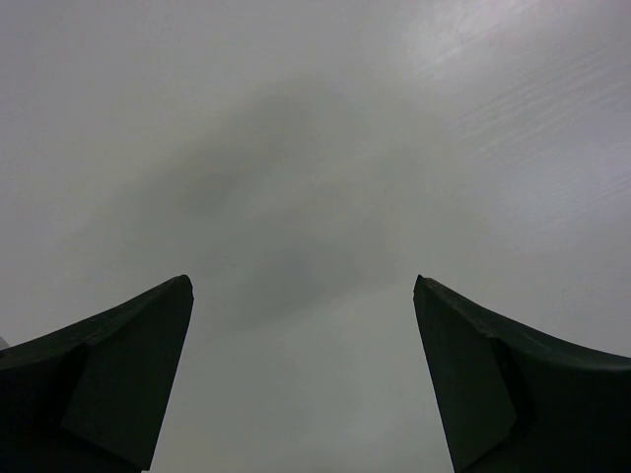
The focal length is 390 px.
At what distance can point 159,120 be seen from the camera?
0.269 metres

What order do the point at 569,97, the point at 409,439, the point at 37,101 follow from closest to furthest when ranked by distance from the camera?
the point at 569,97, the point at 37,101, the point at 409,439

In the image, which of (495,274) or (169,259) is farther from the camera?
(169,259)

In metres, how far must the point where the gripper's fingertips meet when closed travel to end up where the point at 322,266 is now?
0.146

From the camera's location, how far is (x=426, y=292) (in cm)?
13.3

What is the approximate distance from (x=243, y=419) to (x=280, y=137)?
26.8 centimetres

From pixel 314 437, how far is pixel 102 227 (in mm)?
265

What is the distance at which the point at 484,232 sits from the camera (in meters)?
0.268

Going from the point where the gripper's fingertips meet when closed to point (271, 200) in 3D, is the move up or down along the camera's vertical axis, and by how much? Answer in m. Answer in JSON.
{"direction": "up", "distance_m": 0.045}

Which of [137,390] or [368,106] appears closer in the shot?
[137,390]

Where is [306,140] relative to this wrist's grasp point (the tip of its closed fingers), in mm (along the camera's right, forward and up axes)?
(-2, 111, 83)

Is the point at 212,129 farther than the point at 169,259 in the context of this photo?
No

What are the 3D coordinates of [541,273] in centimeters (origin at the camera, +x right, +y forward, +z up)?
(15.9, 27.5, -2.6)

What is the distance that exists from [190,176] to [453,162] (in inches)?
7.25

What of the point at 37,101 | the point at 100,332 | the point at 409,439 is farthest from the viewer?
the point at 409,439

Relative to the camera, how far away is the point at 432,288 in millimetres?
127

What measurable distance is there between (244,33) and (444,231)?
185mm

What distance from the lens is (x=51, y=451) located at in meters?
0.072

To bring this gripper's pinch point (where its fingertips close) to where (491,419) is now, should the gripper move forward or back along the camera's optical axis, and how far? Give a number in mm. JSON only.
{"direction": "back", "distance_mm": 65}

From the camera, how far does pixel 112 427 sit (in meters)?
0.092

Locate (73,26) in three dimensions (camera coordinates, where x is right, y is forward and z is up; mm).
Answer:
(-162, 252, 139)

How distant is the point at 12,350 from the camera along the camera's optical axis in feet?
0.247

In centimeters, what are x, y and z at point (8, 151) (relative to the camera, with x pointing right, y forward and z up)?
(-23.8, 29.3, 6.6)

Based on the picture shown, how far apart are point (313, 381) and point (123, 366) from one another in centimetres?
26.0

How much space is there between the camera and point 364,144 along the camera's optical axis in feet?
0.840

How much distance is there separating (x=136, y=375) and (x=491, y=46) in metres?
0.245

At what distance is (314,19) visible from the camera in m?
0.232
